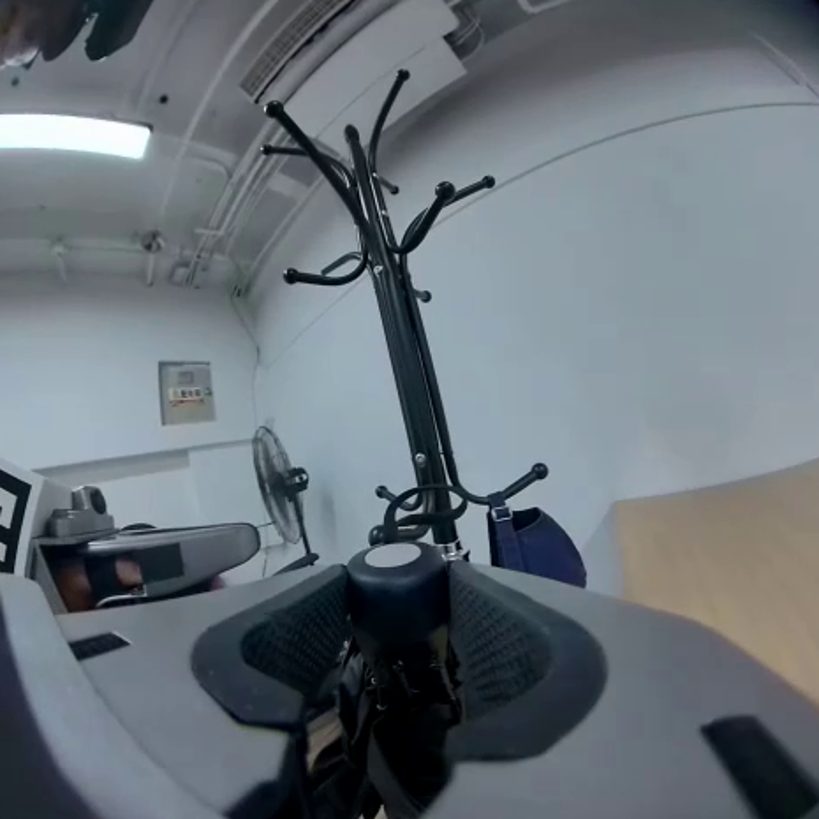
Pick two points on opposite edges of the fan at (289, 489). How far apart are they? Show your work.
Actual size ≈ 29.7 cm
Opposite edges: (262, 496), (307, 486)
Size in the image = √((307 − 262)² + (496 − 486)²) = 46 px
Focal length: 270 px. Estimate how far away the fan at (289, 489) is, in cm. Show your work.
Distance = focal length × actual size ÷ size in the image = 270 × 29.7 ÷ 46 = 174.3 cm
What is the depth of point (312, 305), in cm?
183.9
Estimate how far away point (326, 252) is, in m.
1.706
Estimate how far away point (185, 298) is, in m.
1.987
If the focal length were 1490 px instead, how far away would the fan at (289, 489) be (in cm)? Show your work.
Distance = focal length × actual size ÷ size in the image = 1490 × 29.7 ÷ 46 = 962.0 cm
